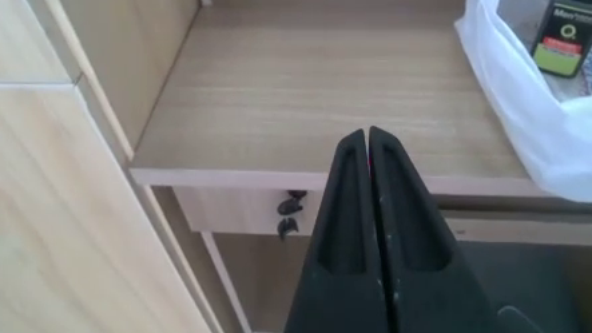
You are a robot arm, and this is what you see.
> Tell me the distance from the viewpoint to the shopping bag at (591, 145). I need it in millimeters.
334
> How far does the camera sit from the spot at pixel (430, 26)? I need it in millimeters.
553
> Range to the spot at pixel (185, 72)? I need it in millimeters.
513
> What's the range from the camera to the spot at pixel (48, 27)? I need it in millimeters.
323
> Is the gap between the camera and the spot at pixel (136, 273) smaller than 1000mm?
Yep.
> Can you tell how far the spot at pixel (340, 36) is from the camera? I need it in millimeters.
544
